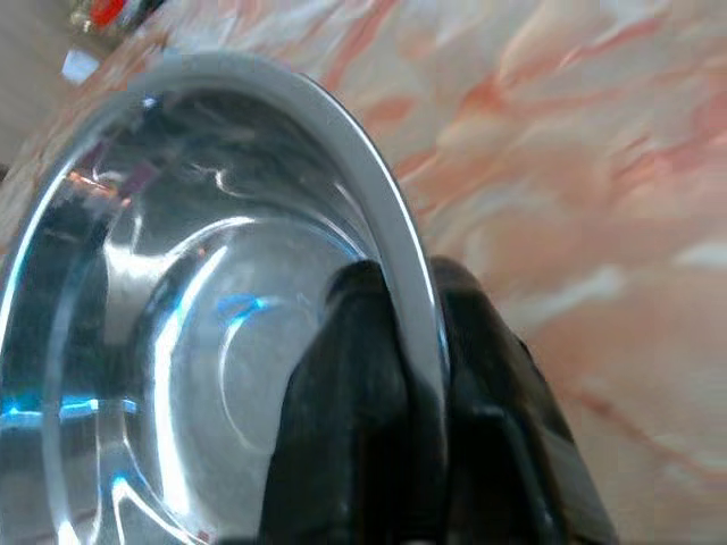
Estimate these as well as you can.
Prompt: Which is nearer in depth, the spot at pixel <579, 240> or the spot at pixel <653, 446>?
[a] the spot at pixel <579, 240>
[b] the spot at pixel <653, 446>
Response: [b]

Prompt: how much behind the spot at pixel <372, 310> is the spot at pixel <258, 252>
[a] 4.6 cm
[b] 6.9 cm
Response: [b]

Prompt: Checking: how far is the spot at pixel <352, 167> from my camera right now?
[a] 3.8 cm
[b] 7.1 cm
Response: [b]

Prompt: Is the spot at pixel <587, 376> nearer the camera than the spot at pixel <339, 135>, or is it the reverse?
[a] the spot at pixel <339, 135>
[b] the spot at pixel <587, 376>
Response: [a]

